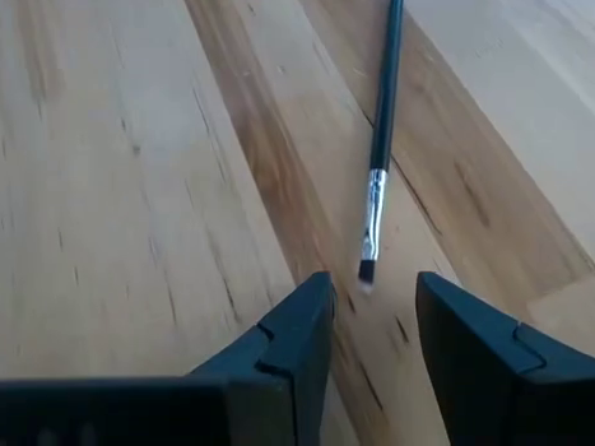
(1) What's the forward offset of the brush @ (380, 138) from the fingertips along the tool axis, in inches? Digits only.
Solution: 1.6
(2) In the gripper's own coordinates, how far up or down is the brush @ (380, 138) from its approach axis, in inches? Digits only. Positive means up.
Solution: 1.3
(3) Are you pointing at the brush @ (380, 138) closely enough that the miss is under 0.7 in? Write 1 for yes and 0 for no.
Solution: 0
